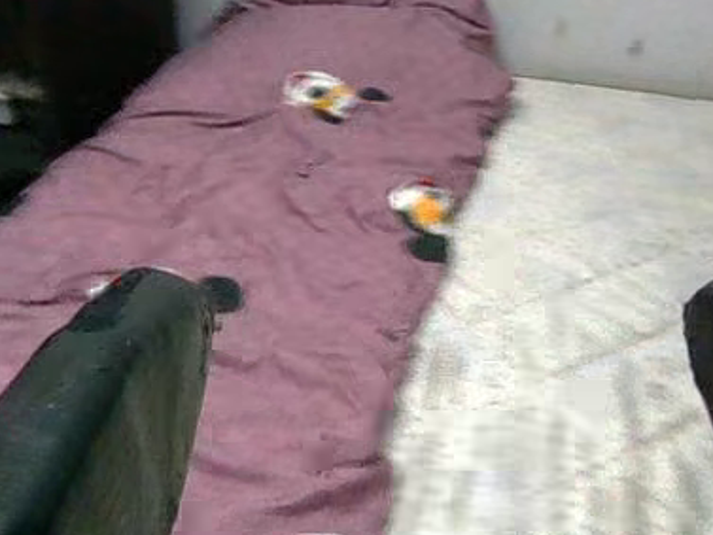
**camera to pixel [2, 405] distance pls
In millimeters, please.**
about 67 mm

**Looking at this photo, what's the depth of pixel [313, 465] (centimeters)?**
about 52.8 cm

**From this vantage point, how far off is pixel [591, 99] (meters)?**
about 1.124 m

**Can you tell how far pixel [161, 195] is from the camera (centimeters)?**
about 84.0 cm

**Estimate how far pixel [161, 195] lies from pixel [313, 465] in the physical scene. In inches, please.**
about 16.4 in

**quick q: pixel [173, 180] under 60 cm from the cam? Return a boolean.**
false

